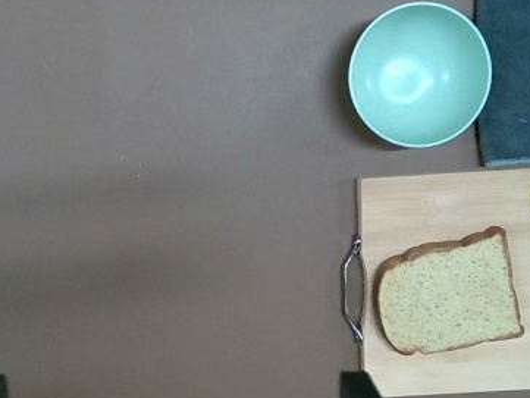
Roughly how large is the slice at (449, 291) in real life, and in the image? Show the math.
True size ≈ 13.9 cm
Endpoints: (377, 306), (511, 280)
Apparent size = sqrt((511 - 377)^2 + (306 - 280)^2) = 136 px
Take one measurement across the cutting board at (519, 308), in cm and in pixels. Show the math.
True size ≈ 23.8 cm
Endpoints: (514, 169), (523, 389)
Apparent size = sqrt((523 - 514)^2 + (389 - 169)^2) = 220 px
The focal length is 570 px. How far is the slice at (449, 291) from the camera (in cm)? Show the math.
Depth = focal length * true size / apparent size = 570 * 13.9 / 136 = 58.3 cm
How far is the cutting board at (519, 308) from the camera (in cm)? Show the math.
Depth = focal length * true size / apparent size = 570 * 23.8 / 220 = 61.7 cm
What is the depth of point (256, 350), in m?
0.606
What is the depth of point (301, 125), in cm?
58.2
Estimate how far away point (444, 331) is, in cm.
58.1
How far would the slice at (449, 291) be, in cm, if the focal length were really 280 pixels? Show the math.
Depth = focal length * true size / apparent size = 280 * 13.9 / 136 = 28.6 cm
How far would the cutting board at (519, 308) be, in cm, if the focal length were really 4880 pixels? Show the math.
Depth = focal length * true size / apparent size = 4880 * 23.8 / 220 = 527.9 cm
